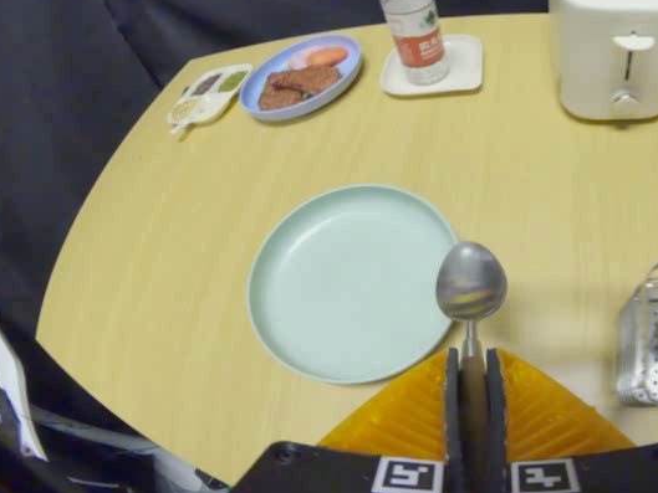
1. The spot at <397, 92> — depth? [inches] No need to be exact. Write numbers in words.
nineteen inches
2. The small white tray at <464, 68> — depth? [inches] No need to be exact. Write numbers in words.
eighteen inches
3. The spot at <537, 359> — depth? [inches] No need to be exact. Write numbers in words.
eleven inches
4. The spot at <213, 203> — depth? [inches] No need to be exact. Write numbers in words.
twenty inches
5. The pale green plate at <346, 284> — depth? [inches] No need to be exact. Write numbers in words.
fifteen inches
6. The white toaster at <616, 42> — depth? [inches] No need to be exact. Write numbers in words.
nine inches
